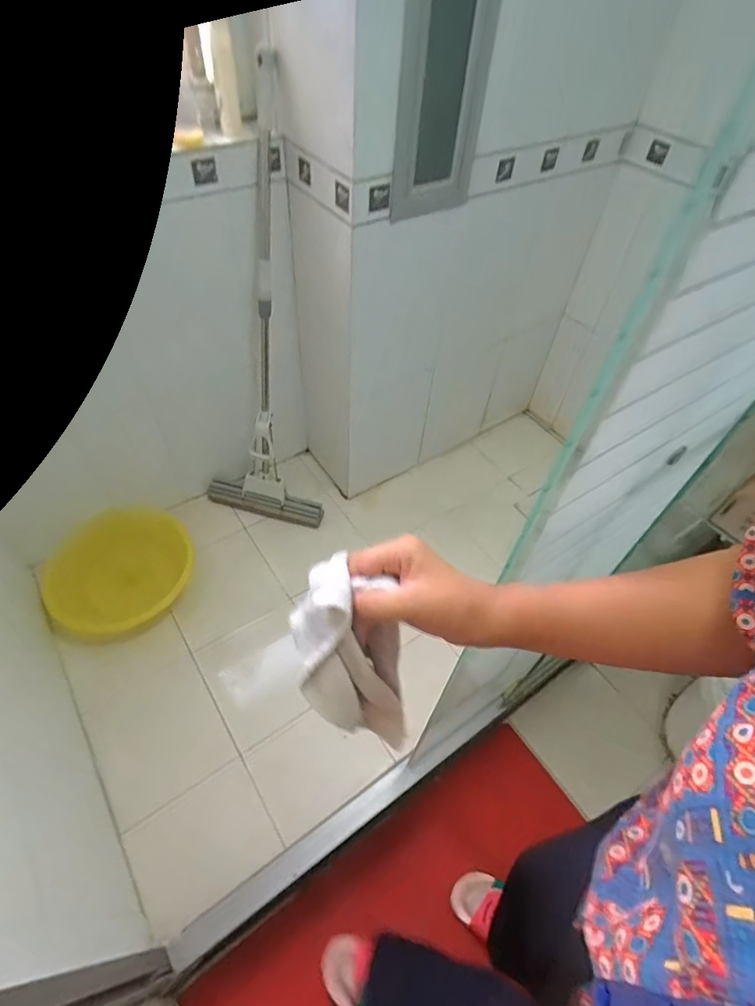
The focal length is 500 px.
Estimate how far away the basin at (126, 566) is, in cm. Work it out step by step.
Endpoints: (39, 574), (191, 574)
Real size ≈ 42.4 cm
Apparent size = 191 − 39 = 152 px
Depth = focal length × real size ÷ apparent size = 500 × 42.4 ÷ 152 = 139.5 cm
